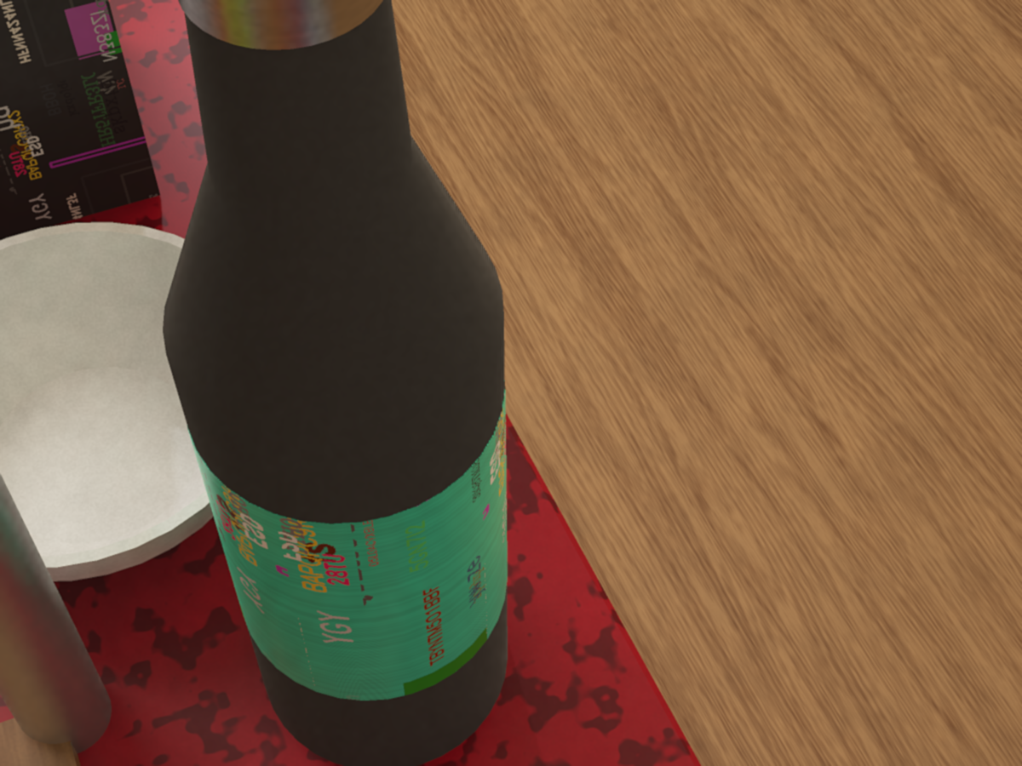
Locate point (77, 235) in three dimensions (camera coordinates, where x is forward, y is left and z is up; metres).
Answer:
(0.433, 0.115, 0.039)

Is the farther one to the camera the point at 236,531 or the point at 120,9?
the point at 120,9

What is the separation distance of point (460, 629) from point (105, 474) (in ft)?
0.43

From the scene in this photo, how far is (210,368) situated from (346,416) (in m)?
0.02

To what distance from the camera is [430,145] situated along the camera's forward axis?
1.77 meters

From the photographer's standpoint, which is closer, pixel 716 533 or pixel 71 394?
pixel 71 394

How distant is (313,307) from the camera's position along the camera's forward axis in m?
0.25

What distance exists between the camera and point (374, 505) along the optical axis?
11.27 inches

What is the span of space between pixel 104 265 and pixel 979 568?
3.866 ft

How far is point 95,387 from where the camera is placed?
44.2cm

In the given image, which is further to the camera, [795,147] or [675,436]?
[795,147]

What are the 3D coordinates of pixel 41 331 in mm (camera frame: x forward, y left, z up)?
(443, 127, 14)

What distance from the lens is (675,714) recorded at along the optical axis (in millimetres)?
1392

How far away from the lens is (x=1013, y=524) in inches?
58.99

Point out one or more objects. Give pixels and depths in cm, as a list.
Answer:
- bowl (94, 398): 44.0 cm

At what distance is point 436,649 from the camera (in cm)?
34.0

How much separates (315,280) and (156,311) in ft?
0.67

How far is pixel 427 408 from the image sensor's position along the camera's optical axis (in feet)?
0.89
